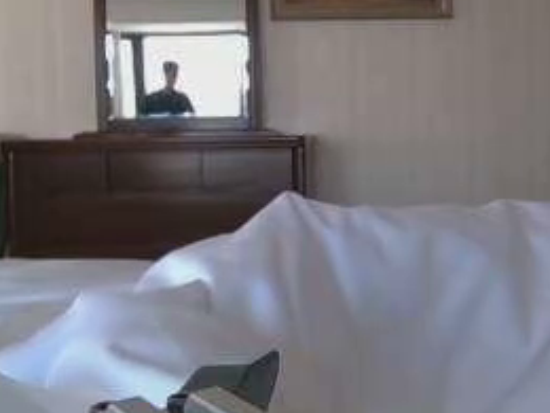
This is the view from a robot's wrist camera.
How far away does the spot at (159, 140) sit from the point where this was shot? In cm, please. 330.0 cm
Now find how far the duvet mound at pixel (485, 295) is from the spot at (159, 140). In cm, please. 287.3 cm
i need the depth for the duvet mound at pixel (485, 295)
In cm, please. 49.7 cm
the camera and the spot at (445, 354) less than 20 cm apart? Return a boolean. false
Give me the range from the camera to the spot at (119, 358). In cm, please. 26.2 cm
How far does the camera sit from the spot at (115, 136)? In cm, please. 333.2 cm
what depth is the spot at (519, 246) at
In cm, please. 53.9 cm
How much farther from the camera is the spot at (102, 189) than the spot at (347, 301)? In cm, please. 288.6 cm
